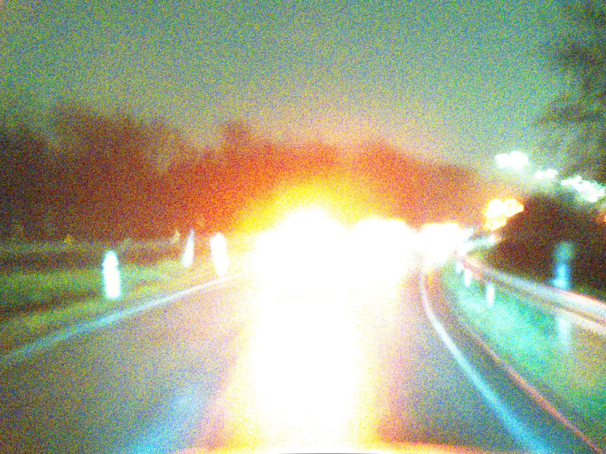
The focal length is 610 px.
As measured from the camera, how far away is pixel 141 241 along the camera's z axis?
30866 mm

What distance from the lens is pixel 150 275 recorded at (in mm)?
18086

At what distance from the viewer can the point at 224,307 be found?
36.0ft

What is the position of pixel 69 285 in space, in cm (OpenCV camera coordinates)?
(-593, 140, 1580)

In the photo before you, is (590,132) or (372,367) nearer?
(372,367)

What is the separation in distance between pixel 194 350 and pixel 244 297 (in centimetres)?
509

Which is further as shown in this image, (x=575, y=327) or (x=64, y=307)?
(x=64, y=307)

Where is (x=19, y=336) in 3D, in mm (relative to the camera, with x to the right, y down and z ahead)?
(-3752, 1388, 8269)

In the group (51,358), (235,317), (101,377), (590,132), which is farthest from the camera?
(590,132)

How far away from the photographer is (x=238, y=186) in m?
74.5

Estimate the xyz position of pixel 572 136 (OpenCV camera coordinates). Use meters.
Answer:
(13.47, -4.35, 30.06)

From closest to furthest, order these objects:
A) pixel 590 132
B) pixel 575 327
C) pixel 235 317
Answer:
pixel 575 327 → pixel 235 317 → pixel 590 132

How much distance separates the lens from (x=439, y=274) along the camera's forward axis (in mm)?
17612

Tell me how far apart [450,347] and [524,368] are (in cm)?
133

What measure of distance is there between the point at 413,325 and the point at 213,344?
125 inches

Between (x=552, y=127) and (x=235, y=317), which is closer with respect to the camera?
(x=235, y=317)

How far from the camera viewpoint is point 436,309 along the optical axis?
10.6 metres

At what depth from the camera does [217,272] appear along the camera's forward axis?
1791cm

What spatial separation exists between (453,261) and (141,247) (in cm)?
1657

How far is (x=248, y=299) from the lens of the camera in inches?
476

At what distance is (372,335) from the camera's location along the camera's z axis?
8380 millimetres

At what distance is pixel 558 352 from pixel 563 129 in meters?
27.1

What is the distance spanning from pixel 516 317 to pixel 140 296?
7339 millimetres
